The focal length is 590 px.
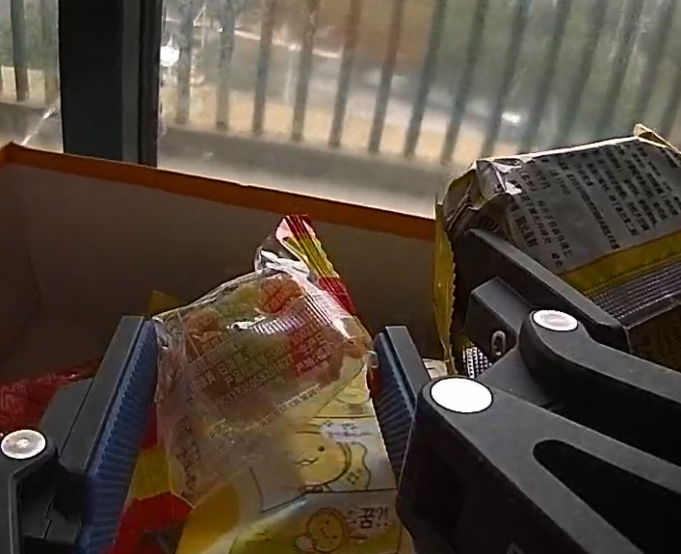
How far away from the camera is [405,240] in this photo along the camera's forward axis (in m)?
0.267

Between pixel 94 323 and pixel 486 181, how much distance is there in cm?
26.4

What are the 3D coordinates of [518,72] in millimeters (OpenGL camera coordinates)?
(183, 197, -552)

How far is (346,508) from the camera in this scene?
0.160 meters

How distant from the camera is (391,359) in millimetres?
104

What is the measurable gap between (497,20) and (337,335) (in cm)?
50.3

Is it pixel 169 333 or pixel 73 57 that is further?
pixel 73 57

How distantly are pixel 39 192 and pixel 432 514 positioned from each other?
26.3cm

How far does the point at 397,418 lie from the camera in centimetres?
9.5

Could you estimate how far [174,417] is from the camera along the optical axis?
0.365ft

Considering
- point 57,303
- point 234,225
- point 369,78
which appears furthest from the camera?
point 369,78

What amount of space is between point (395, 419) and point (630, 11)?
56.9 cm

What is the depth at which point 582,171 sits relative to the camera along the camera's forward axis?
0.130 metres

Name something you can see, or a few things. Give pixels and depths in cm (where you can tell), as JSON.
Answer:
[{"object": "clear snack packet", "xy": [256, 360]}, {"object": "orange-rimmed box", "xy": [102, 177], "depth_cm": 26.2}]

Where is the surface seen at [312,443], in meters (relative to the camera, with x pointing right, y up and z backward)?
(-0.007, -0.049, -0.170)

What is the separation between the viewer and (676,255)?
0.401 feet

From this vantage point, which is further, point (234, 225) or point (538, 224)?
point (234, 225)

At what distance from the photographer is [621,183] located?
0.131 meters
